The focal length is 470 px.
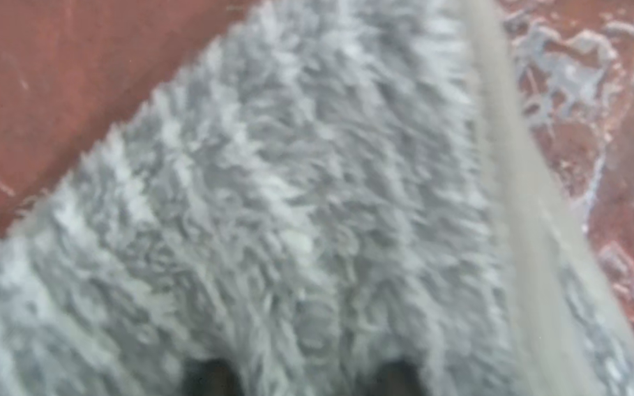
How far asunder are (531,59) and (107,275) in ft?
0.30

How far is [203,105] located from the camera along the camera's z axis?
8.7 cm

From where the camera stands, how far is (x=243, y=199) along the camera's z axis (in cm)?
8.8

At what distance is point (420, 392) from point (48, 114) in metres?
0.09

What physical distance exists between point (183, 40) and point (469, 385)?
8.2 cm

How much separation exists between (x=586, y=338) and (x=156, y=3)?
104 millimetres

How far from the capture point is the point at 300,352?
0.09m

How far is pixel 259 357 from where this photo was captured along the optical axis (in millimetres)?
93

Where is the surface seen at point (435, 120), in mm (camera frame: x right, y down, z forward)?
(22, -14, 86)

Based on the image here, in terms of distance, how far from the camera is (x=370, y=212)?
0.294 ft

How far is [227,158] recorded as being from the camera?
8.7 centimetres

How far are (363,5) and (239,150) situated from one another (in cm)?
3.4

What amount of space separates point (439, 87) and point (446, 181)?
16mm

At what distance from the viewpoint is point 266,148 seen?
0.286ft

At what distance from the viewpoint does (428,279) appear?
9.2 centimetres

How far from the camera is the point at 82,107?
0.09 metres

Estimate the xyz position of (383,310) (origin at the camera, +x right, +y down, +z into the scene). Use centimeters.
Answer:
(1.2, 1.9, 9.3)

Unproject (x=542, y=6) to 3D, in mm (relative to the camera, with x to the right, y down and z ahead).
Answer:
(44, -35, 89)
